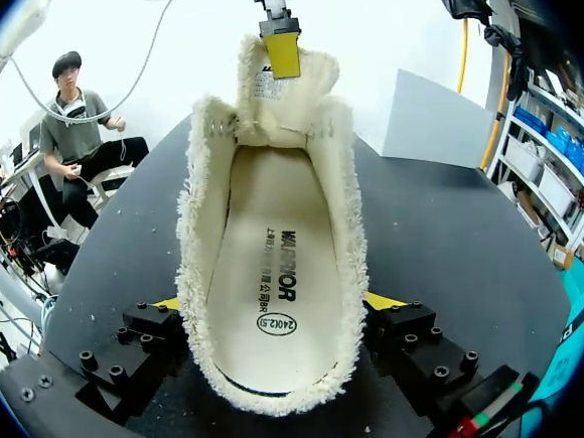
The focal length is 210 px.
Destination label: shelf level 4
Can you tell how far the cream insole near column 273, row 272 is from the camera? 4.1 in
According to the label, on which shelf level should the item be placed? The item should be placed on shelf level 4.
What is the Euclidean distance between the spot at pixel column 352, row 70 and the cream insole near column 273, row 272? 15.7 in
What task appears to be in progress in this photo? Handling a shoe
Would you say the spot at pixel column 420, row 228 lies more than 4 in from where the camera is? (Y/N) Y
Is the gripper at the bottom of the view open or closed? Open, around the shoe
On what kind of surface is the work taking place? A dark tabletop
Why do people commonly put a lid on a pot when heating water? A lid traps heat, which helps the water boil sooner.
